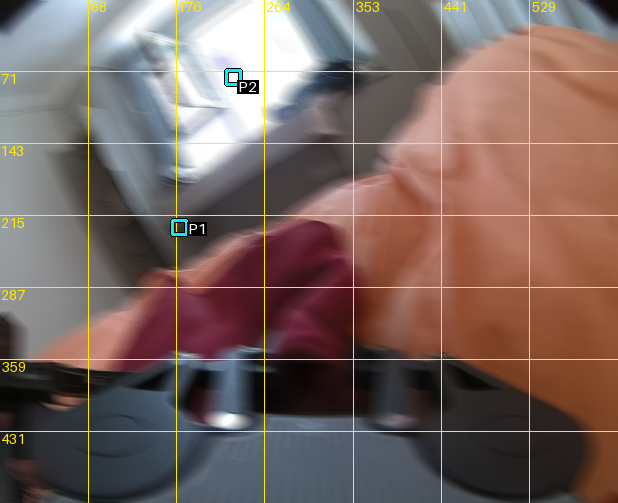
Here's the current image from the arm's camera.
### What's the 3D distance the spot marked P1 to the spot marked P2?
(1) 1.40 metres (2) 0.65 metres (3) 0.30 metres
(1)

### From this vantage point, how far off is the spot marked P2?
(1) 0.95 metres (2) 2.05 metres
(2)

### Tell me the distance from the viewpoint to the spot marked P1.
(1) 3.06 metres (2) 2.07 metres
(2)

